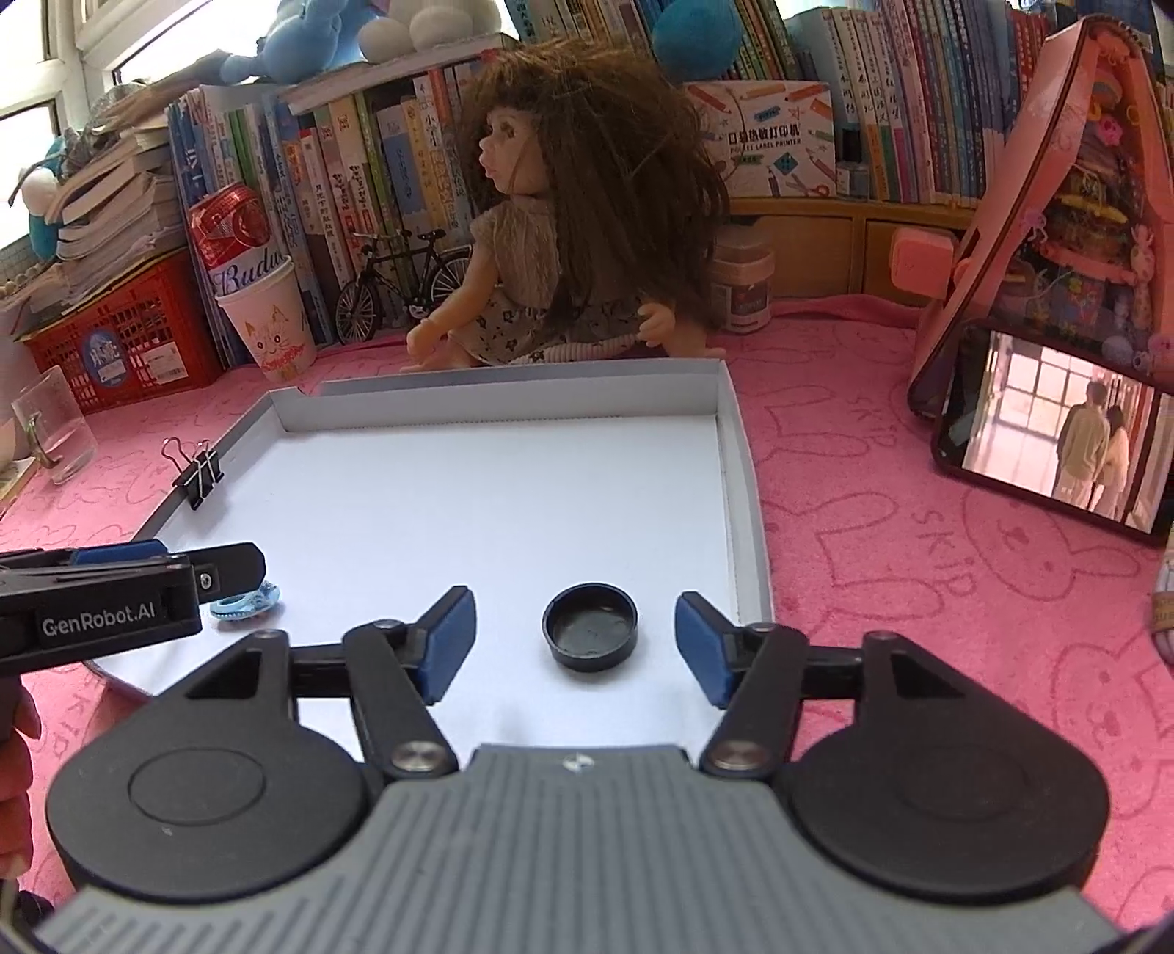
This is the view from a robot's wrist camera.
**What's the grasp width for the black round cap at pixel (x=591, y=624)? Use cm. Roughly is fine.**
Roughly 3cm.

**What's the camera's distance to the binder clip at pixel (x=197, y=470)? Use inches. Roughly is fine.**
It's 10in away.

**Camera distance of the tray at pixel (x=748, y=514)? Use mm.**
It's 195mm away.

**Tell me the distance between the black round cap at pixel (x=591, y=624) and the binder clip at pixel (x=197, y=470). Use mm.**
About 246mm apart.

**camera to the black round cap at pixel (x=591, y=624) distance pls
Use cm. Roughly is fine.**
About 19cm from the camera.

